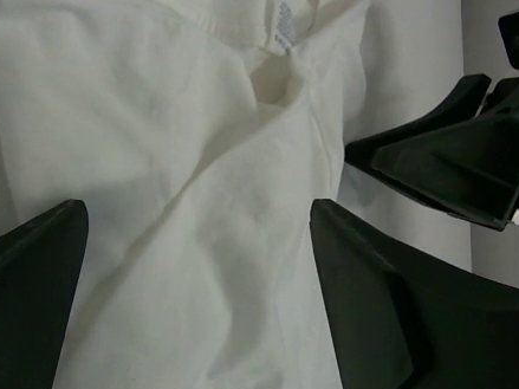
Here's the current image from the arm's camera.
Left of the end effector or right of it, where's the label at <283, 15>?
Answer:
right
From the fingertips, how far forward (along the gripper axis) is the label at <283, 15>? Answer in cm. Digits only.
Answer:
12.7
